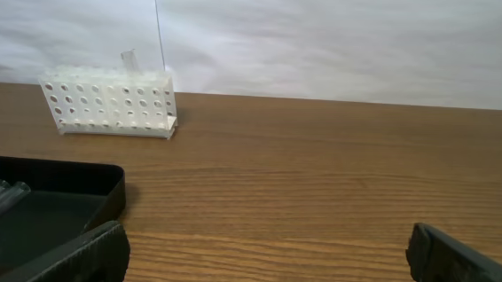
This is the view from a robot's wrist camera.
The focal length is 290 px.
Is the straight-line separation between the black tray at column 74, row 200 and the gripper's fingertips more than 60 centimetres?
No.
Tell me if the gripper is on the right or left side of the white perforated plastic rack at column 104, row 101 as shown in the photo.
Right.
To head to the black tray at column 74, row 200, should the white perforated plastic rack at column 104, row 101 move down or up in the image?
Down.
